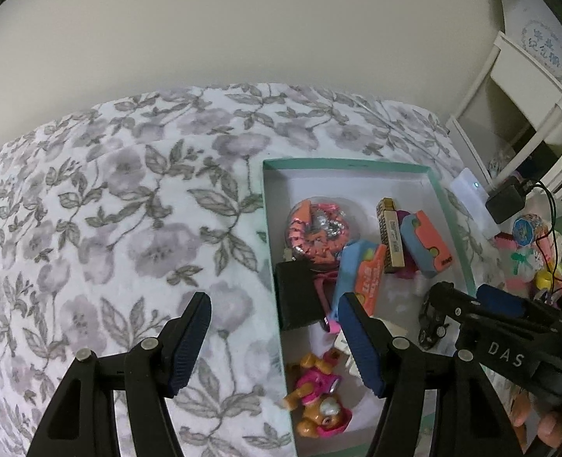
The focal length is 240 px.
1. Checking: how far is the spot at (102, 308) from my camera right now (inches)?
7.1 inches.
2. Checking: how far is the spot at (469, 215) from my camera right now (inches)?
11.3 inches.
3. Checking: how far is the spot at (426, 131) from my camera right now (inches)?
14.2 inches.
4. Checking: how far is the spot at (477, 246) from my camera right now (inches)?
10.4 inches.
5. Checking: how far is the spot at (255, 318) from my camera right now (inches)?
7.8 inches.
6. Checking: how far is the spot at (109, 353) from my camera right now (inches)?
6.4 inches.
